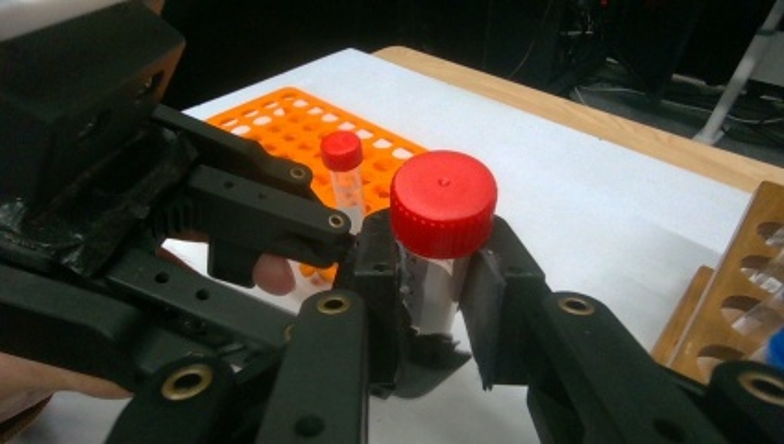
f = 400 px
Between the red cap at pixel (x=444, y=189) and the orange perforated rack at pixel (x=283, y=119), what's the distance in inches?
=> 12.7
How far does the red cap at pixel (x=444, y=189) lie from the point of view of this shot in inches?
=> 3.1
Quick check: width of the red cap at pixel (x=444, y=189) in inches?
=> 0.8
